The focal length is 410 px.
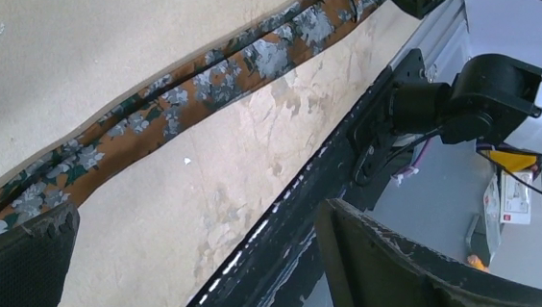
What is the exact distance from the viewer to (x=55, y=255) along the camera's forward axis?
123 mm

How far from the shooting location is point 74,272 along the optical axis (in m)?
0.253

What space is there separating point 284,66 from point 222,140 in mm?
99

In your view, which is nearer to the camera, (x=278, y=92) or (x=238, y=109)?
(x=238, y=109)

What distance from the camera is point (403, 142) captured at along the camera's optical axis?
1.830 feet

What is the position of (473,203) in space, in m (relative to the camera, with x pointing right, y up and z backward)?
(0.389, -0.096, -0.847)

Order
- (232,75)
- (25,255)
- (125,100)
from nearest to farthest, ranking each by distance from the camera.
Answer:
(25,255), (125,100), (232,75)

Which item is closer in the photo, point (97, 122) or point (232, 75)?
point (97, 122)

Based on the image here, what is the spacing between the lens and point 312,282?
1.463 feet

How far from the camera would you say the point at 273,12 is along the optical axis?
0.371 metres

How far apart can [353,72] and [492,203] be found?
23.48 inches

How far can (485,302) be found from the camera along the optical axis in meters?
0.068

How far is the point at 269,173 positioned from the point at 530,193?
792mm

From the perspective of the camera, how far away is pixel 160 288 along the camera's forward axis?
30.7cm

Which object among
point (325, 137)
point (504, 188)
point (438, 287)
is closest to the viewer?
point (438, 287)

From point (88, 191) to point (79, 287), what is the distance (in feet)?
0.212

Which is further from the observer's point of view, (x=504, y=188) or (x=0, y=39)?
(x=504, y=188)

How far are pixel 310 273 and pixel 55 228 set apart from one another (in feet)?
1.149

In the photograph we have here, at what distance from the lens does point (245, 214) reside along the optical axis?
369mm

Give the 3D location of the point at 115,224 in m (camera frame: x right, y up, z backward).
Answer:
(-0.105, -0.048, -0.272)

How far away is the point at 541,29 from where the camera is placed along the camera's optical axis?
66.7 centimetres

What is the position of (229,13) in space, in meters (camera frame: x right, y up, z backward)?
(-0.034, 0.113, -0.330)

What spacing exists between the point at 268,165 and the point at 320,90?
10.7 cm
